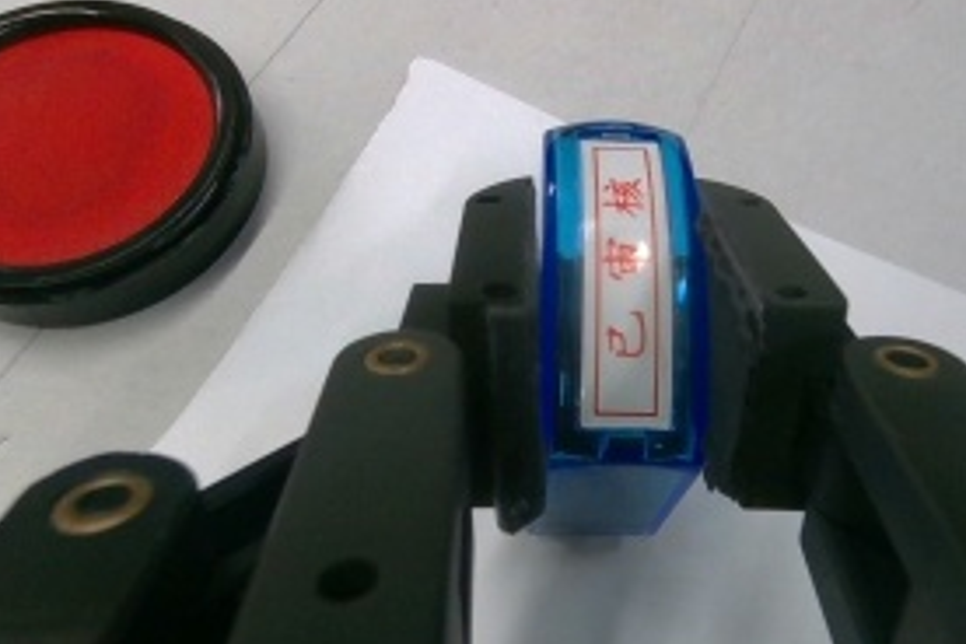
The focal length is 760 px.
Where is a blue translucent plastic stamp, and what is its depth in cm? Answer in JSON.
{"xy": [624, 313], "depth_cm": 10.1}
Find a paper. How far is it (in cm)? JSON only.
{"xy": [649, 638], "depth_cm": 12.3}
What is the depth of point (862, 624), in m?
0.074
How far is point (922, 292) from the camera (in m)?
0.152
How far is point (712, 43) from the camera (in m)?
0.177
